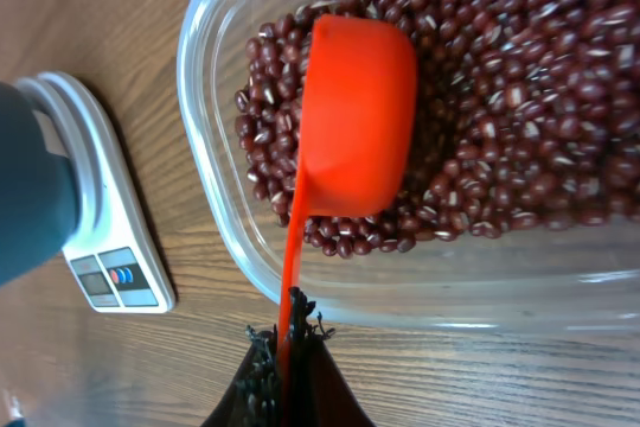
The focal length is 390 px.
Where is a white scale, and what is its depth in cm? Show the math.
Pixel: (110, 253)
Endpoints: (44, 72), (133, 313)
Apparent span = sqrt((133 - 44)^2 + (313 - 72)^2) = 257 px
Physical span: about 21.2 cm
Depth = focal length * physical span / apparent span = 390 * 21.2 / 257 = 32.2 cm
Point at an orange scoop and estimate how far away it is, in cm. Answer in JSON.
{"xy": [362, 81], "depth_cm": 10.0}
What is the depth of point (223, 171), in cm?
14.1
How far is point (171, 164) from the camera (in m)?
0.277
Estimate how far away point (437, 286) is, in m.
0.176
